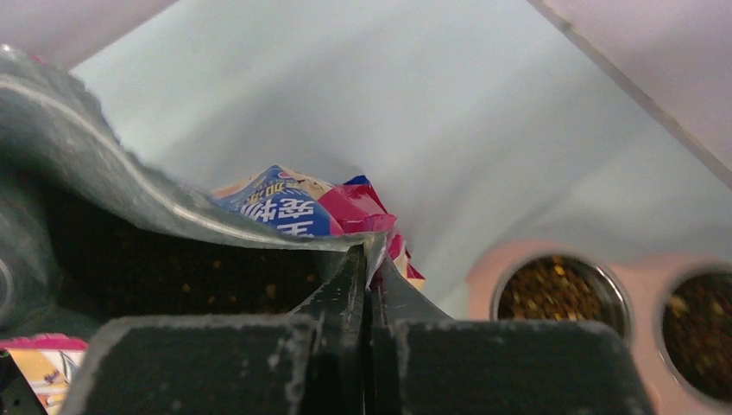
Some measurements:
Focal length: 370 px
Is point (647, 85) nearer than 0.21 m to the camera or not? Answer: Nope
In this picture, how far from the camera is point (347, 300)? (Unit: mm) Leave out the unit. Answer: 90
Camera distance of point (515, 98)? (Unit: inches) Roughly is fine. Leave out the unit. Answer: 18
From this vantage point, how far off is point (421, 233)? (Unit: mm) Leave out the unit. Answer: 412
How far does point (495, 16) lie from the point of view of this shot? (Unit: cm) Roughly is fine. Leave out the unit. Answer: 48
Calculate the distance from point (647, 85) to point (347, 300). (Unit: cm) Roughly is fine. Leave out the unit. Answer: 53
